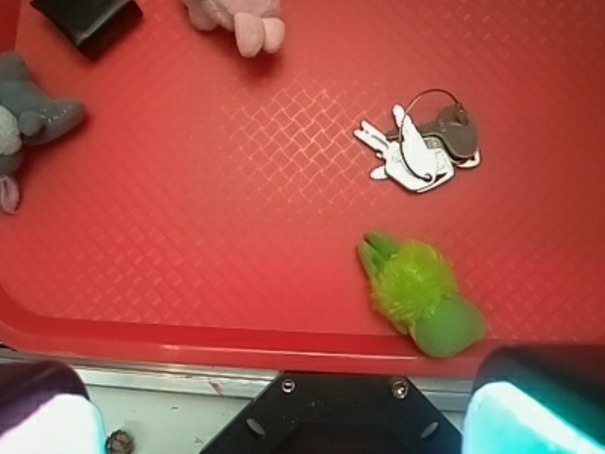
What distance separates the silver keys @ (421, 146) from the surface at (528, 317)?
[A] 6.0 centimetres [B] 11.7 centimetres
[B] 11.7 centimetres
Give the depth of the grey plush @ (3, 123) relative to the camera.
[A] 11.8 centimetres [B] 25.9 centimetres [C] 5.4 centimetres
[B] 25.9 centimetres
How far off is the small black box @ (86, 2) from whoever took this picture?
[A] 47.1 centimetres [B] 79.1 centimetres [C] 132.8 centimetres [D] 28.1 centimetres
[D] 28.1 centimetres
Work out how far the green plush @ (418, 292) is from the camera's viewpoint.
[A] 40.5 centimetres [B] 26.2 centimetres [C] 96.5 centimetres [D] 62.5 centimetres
[B] 26.2 centimetres
